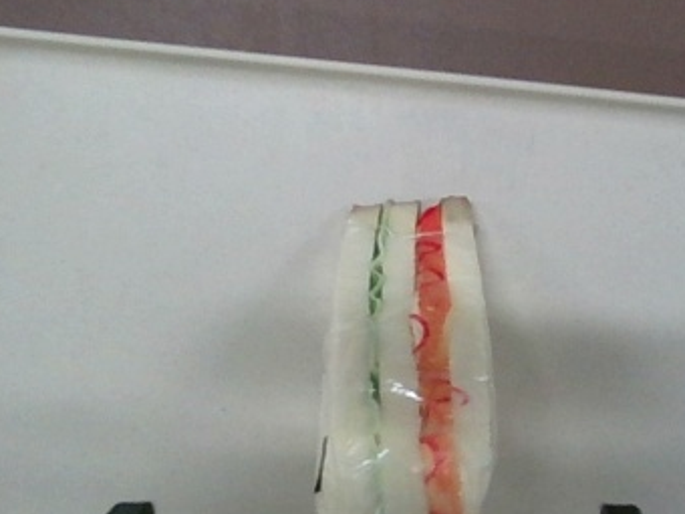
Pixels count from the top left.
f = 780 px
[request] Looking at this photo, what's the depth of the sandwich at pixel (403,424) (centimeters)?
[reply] 23.4 centimeters.
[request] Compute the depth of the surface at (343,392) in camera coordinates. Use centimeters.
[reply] 24.8 centimeters.
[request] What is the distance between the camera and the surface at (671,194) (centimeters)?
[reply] 29.0 centimeters.
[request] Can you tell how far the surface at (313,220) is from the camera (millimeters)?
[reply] 303 millimeters.
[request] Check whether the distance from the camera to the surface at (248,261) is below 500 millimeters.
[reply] Yes.
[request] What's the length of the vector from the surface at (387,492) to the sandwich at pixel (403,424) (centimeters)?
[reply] 2.2 centimeters.
